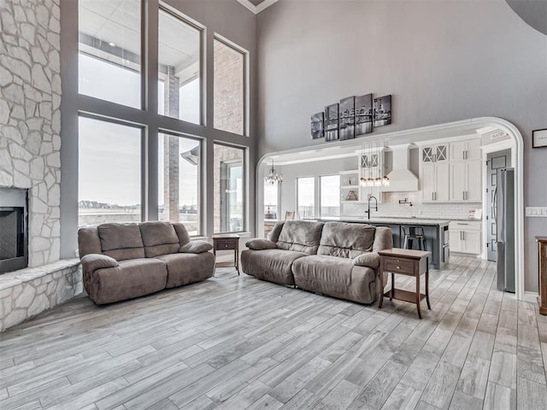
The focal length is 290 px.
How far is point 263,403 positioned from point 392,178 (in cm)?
745

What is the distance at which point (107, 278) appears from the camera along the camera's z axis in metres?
3.37

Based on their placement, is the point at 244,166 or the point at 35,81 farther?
the point at 244,166

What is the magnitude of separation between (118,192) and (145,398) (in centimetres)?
362

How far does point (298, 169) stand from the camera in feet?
35.3

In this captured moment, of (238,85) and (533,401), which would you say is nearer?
(533,401)

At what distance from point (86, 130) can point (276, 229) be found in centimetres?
340

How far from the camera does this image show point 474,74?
403 cm

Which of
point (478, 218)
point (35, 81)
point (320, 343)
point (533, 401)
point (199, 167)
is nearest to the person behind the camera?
point (533, 401)

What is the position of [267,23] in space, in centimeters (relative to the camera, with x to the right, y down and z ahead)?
(-15, -422, 666)

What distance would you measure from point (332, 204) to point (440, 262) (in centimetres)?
483

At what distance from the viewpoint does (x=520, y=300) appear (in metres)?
3.67

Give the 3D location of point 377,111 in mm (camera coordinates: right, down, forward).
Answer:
(1794, -1617, 4945)

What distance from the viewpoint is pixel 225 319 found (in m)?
3.04

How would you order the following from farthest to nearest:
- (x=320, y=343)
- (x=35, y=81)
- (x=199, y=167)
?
(x=199, y=167) > (x=35, y=81) > (x=320, y=343)

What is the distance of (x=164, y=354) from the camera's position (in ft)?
7.72

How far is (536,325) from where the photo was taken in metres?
2.89

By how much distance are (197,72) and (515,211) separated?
581 centimetres

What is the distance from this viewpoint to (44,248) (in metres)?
3.67

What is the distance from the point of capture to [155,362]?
223 centimetres

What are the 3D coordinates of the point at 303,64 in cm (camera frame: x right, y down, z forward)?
(64, -294, 600)

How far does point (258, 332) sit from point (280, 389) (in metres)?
0.86
